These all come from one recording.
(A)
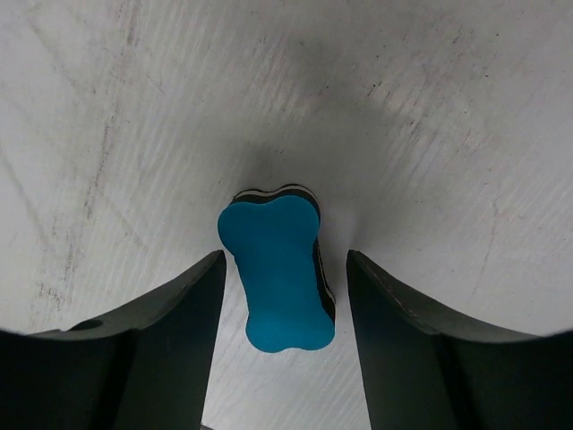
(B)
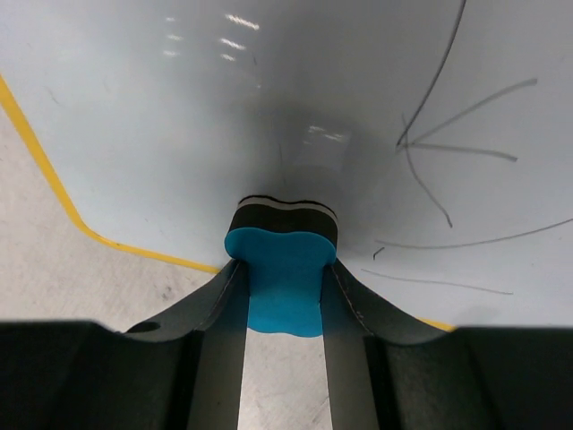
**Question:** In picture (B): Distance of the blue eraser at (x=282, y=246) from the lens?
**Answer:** approx. 13.2 centimetres

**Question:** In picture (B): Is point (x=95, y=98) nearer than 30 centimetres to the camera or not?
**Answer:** yes

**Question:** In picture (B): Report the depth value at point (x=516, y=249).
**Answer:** approx. 13.5 centimetres

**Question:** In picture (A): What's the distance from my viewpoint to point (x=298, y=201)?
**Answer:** approx. 13.2 centimetres

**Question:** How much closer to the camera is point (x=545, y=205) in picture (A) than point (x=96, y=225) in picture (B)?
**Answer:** 3.7 centimetres

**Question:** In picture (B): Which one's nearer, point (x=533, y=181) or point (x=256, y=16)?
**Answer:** point (x=256, y=16)

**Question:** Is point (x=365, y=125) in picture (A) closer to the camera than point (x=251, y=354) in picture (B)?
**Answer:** yes

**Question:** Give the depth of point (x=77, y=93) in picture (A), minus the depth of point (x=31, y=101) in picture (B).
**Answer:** 2.4 centimetres

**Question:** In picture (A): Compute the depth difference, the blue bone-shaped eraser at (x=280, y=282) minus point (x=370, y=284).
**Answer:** approx. 3.4 centimetres

